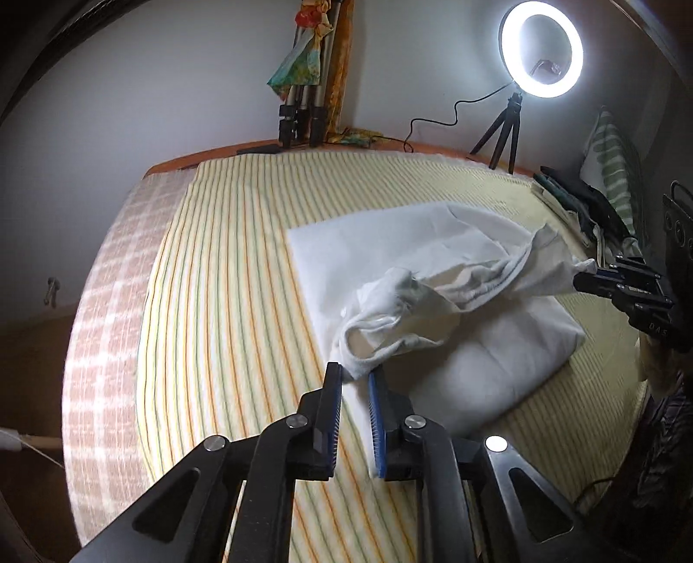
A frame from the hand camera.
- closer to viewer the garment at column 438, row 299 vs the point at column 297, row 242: The garment at column 438, row 299
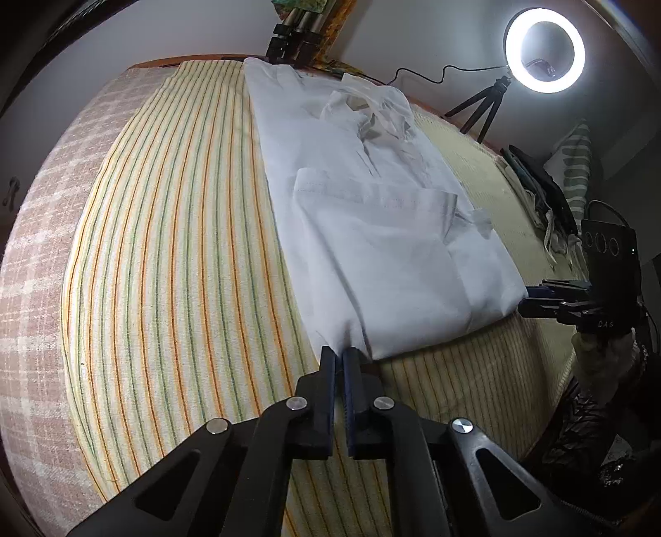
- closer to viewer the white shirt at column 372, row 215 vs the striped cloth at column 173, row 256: The striped cloth
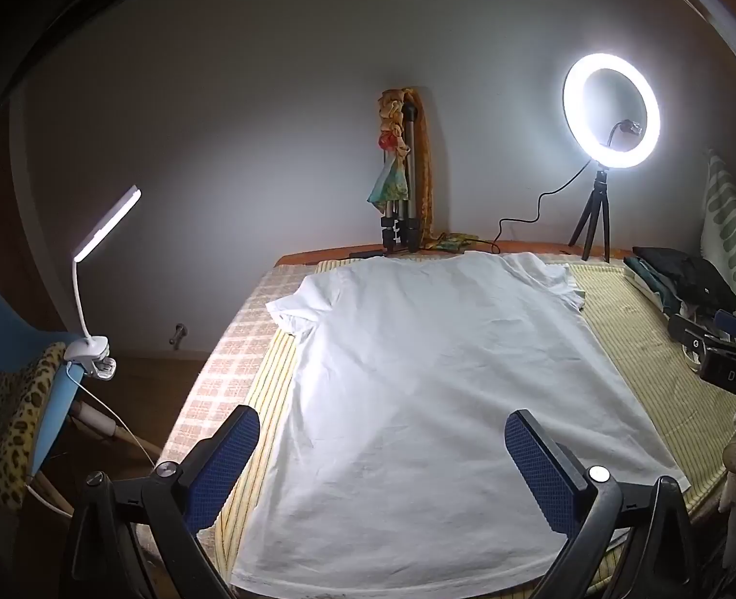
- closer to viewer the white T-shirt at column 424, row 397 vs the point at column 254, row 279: The white T-shirt at column 424, row 397
